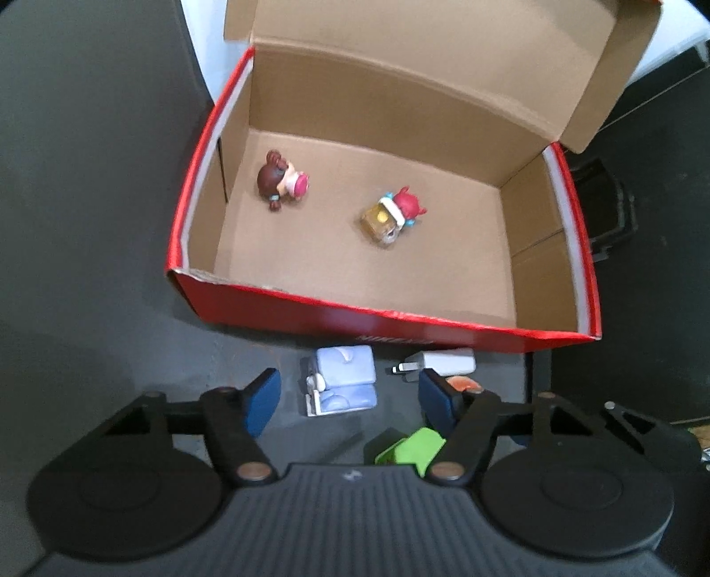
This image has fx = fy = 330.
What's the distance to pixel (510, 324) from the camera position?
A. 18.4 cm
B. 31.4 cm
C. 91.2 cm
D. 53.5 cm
B

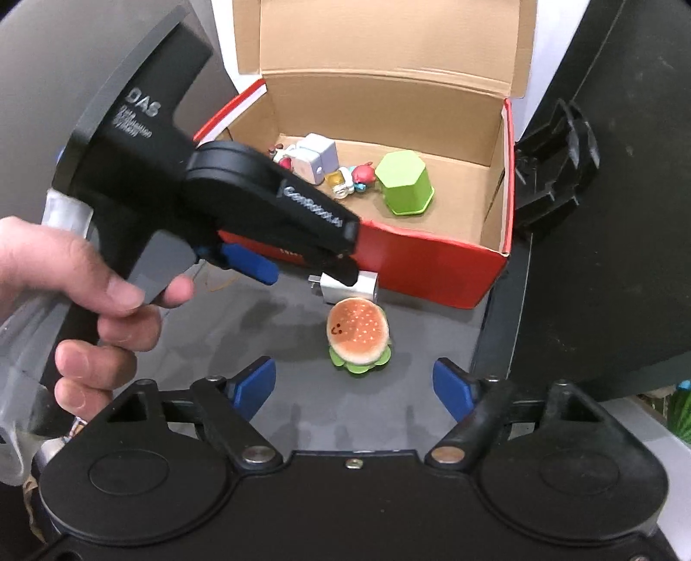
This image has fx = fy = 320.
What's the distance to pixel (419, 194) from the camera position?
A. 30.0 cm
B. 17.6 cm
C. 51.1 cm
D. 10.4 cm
A

